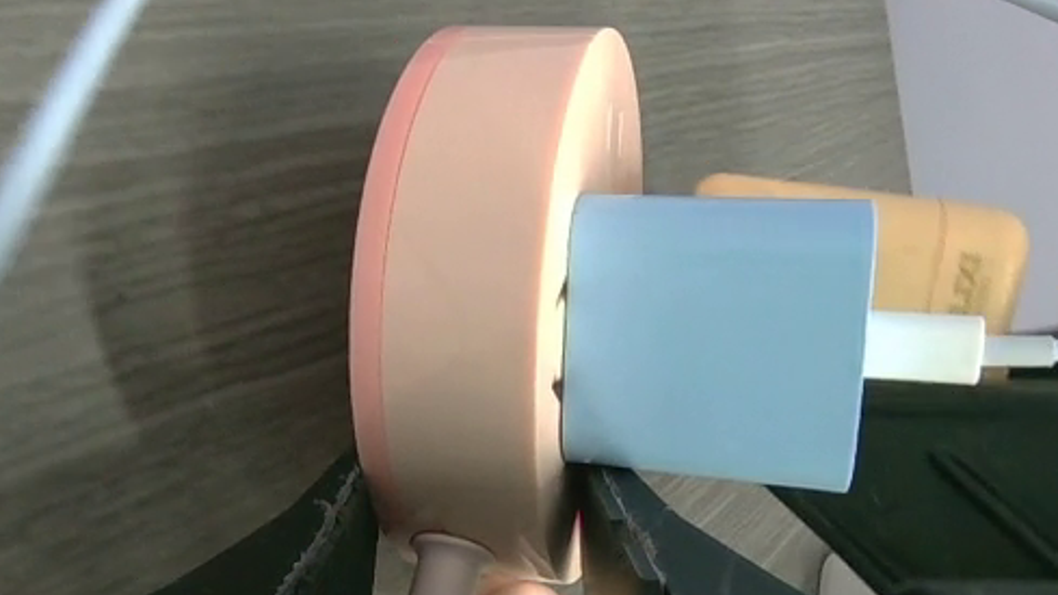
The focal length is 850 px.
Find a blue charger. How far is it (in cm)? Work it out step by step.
Position in the image: (719, 345)
Endpoints: (566, 331), (864, 347)
Apparent span = √((864 − 566)² + (347 − 331)²) = 298 px
Physical span ≈ 4.0 cm
Distance = focal length × physical span ÷ apparent span = 850 × 4.0 ÷ 298 = 11.4 cm
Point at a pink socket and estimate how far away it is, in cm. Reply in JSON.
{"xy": [481, 269], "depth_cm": 11.3}
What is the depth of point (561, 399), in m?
0.123
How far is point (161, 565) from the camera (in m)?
0.144
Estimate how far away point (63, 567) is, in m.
0.133
